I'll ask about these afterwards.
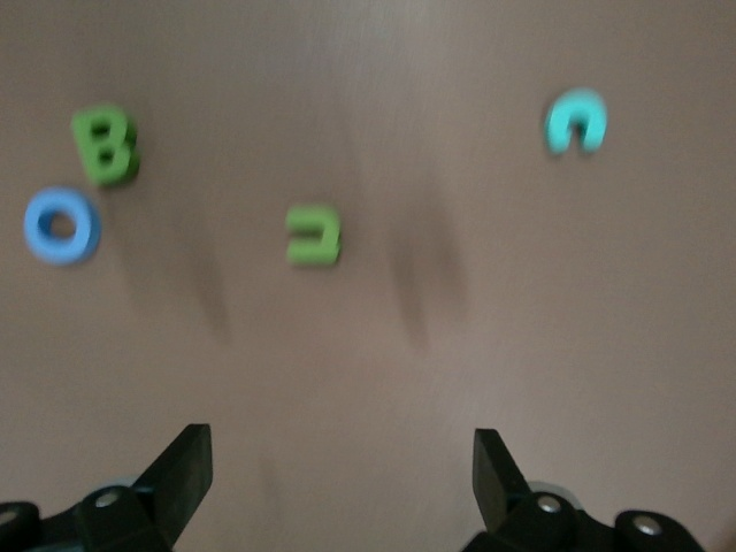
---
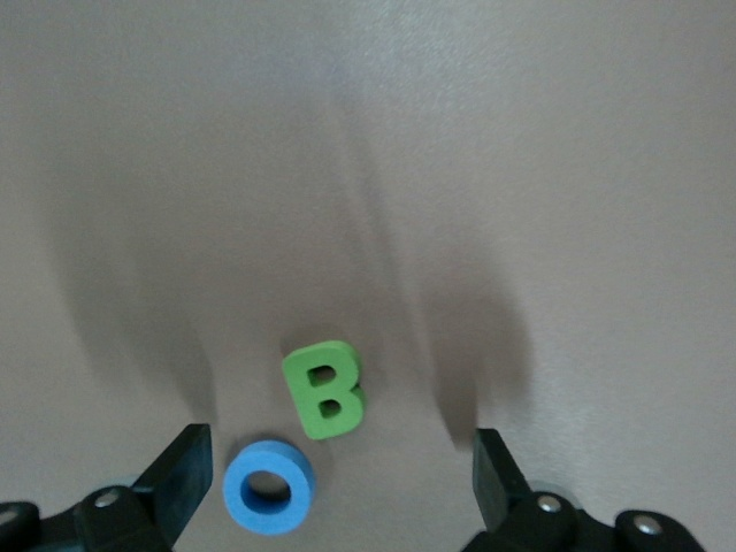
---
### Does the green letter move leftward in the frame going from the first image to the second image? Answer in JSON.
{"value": "no"}

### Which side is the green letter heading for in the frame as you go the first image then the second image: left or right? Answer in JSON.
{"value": "right"}

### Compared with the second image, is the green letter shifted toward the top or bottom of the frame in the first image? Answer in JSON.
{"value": "top"}

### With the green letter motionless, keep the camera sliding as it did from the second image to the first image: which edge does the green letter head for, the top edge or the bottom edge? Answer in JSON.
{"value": "the top edge"}

